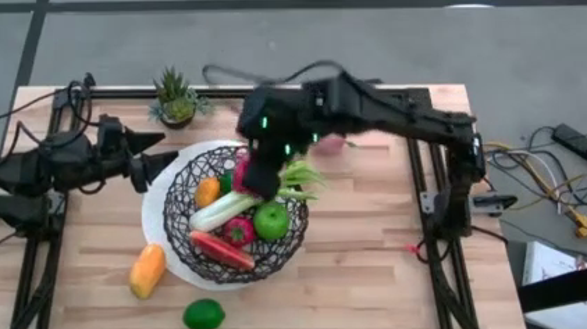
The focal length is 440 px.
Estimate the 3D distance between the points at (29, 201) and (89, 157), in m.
0.233
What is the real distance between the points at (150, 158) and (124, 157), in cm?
5.3
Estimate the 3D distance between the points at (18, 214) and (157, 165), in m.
0.327
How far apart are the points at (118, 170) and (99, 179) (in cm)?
3.8
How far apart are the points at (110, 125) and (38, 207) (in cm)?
30.0
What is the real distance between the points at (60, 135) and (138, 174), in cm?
13.8
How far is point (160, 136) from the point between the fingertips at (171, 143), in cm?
3.9
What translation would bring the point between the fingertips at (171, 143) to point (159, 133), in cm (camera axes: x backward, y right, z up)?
-2.1, -2.7, 2.0
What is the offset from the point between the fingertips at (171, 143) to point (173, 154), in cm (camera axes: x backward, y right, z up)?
3.8, 0.8, -2.1
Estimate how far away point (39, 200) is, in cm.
92.7
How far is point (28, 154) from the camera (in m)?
0.763
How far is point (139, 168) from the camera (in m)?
0.737
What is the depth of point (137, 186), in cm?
75.1
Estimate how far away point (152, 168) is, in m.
0.797
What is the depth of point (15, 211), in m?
0.896
